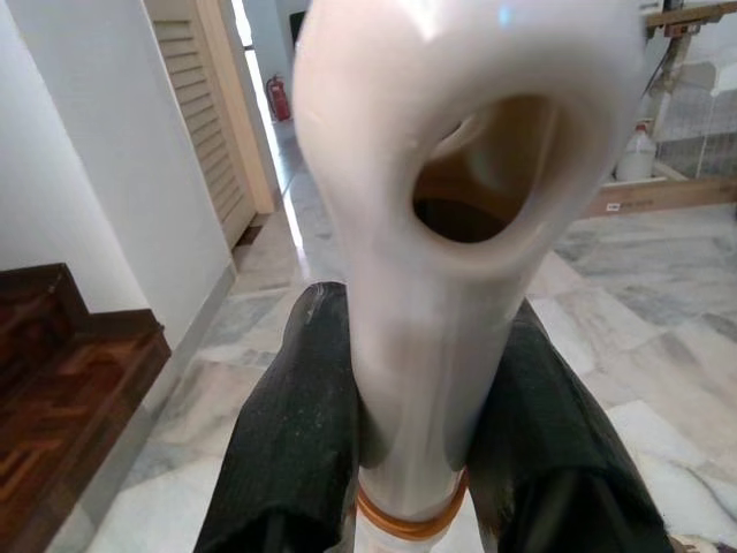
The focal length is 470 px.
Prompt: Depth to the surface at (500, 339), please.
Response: 6.1 cm

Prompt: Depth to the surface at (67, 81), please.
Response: 104.8 cm

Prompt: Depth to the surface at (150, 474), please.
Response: 108.8 cm

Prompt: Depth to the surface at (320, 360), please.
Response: 6.8 cm

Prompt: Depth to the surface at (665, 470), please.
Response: 92.7 cm

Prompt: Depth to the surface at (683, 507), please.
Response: 87.1 cm

